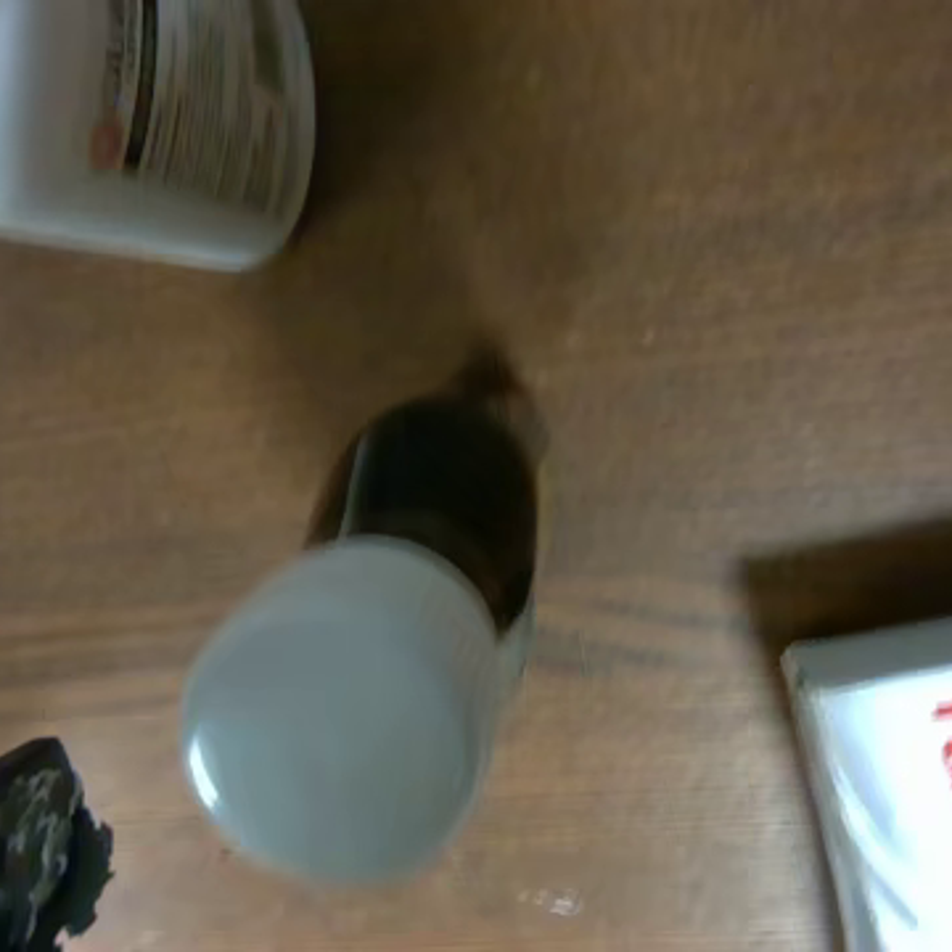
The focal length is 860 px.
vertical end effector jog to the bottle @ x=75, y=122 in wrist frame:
up: 0.067 m
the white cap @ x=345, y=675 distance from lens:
0.077 m
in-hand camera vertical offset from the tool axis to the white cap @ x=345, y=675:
up: 0.022 m
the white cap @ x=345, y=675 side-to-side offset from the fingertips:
left: 0.013 m
